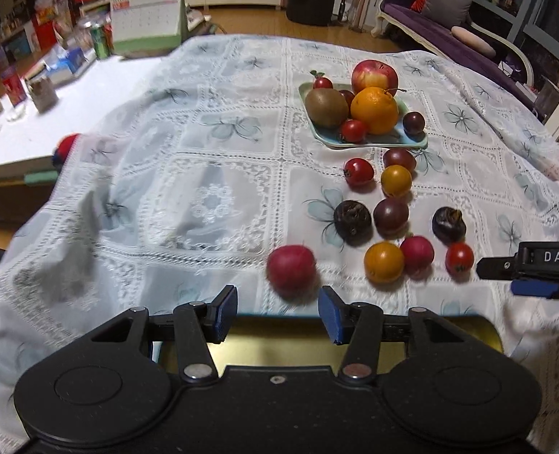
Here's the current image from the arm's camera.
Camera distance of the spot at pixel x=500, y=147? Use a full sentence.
The photo places the spot at pixel x=500, y=147 at a depth of 360 mm.

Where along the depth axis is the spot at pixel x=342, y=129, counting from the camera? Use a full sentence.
The depth of the spot at pixel x=342, y=129 is 334 mm.

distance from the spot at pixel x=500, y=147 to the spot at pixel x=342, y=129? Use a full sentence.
The distance separating the spot at pixel x=500, y=147 and the spot at pixel x=342, y=129 is roughly 331 mm.

